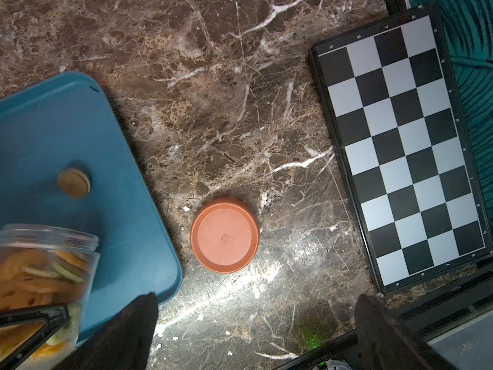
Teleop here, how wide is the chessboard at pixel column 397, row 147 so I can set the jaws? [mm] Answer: roughly 143 mm
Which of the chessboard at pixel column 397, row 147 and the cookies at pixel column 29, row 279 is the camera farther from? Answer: the chessboard
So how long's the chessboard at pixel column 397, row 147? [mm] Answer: roughly 272 mm
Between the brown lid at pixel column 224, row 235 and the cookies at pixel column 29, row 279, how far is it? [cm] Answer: roughly 16.7 cm
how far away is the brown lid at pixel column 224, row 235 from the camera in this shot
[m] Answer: roughly 0.247 m
